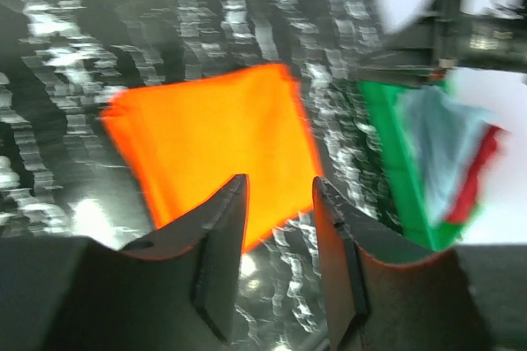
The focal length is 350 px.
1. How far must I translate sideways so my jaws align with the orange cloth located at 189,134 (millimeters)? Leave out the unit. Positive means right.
-103
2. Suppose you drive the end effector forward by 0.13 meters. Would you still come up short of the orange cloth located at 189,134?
Yes
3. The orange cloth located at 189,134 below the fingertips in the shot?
No
